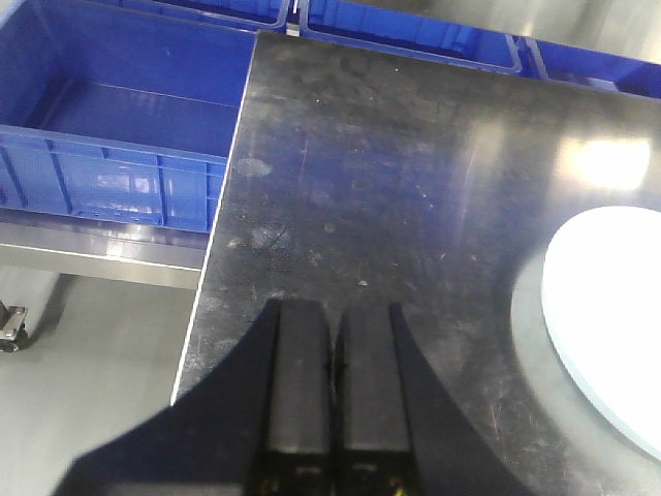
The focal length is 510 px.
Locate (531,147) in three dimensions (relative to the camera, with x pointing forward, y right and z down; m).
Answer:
(0.416, 0.169, -0.064)

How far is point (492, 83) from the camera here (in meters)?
0.464

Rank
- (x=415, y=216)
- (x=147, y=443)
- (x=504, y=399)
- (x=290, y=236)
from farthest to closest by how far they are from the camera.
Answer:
(x=415, y=216), (x=290, y=236), (x=504, y=399), (x=147, y=443)

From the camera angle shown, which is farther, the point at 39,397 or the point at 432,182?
the point at 39,397

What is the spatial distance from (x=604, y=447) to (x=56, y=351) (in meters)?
1.074

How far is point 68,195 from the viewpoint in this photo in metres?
0.741

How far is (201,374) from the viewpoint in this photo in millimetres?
258

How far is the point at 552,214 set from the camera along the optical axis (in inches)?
14.61

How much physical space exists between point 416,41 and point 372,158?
2.417ft

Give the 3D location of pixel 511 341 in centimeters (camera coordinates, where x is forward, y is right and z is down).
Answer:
(29.6, 10.9, 6.6)

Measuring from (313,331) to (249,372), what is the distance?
1.9cm

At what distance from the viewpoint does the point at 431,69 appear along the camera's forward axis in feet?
1.521

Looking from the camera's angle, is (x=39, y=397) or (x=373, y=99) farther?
(x=39, y=397)

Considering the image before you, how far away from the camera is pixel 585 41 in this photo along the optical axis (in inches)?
17.35

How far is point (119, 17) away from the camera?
85.1 centimetres

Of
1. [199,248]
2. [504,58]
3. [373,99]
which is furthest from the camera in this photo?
[504,58]

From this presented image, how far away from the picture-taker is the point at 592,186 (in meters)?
0.398

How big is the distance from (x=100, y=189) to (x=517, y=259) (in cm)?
59.5

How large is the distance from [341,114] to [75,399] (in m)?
0.898

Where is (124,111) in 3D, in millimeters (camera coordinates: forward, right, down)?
(930, -357, -208)

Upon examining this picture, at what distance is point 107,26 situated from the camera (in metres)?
0.864

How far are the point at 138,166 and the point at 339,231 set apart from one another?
1.471ft

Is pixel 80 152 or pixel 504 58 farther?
pixel 504 58
